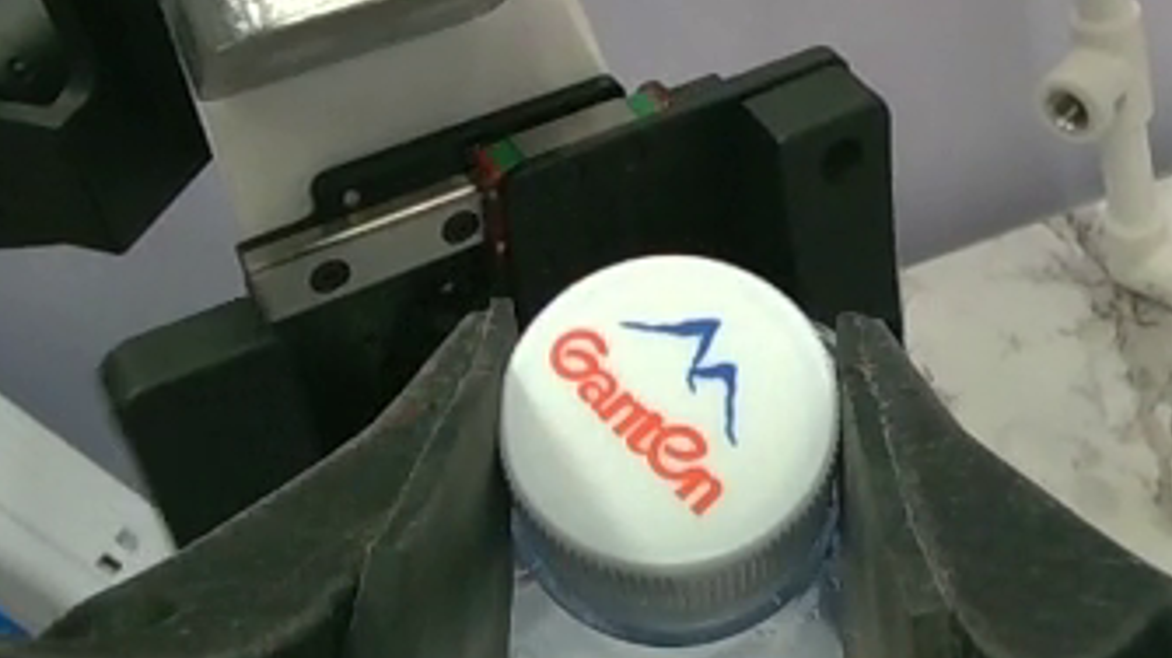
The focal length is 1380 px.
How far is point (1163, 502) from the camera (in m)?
0.639
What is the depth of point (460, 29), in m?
0.186
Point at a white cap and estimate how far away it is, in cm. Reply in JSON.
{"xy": [673, 386], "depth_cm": 12.0}
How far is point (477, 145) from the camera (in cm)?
20.0
